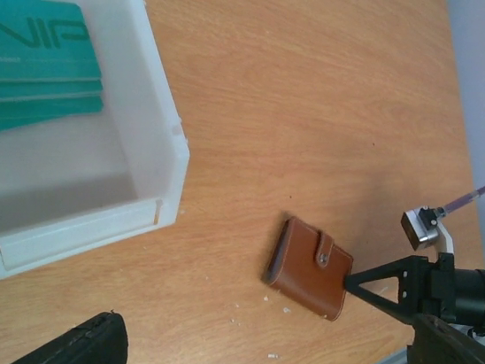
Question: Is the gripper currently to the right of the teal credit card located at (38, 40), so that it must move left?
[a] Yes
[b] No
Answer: [a]

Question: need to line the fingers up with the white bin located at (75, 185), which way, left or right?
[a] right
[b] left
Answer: [b]

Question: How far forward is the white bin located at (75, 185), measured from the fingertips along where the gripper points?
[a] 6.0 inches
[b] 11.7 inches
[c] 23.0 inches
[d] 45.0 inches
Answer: [a]

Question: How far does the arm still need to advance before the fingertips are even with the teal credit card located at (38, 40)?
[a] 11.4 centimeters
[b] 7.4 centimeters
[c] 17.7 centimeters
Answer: [c]

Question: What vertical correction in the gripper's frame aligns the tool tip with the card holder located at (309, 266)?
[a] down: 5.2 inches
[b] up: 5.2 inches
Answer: [a]

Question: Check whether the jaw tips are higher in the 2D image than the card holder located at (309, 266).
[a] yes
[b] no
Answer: [b]

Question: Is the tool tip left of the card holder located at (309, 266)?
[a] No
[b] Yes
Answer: [b]

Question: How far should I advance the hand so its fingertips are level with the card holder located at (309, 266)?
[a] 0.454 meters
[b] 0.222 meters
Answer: [b]

